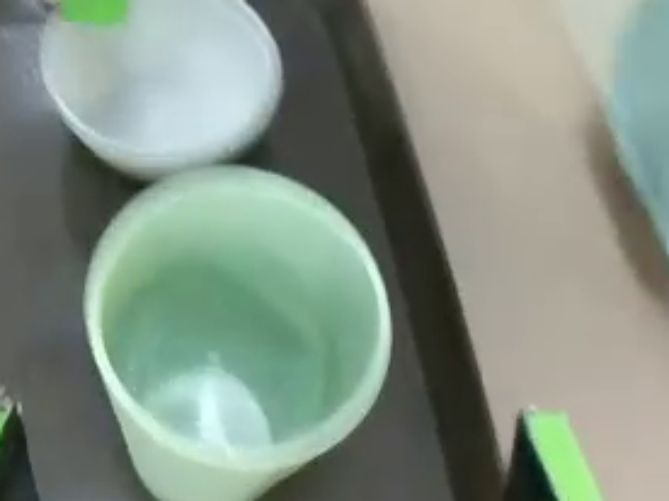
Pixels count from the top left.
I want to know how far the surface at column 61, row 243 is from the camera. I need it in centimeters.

About 41.9 cm.

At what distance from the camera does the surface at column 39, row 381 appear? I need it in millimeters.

About 387 mm.

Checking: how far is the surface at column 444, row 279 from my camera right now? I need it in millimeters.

About 429 mm.

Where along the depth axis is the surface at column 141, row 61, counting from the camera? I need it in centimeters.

About 46.9 cm.

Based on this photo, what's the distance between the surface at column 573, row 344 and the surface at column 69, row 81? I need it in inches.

About 11.7 in.

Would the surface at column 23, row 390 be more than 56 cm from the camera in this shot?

Nope.

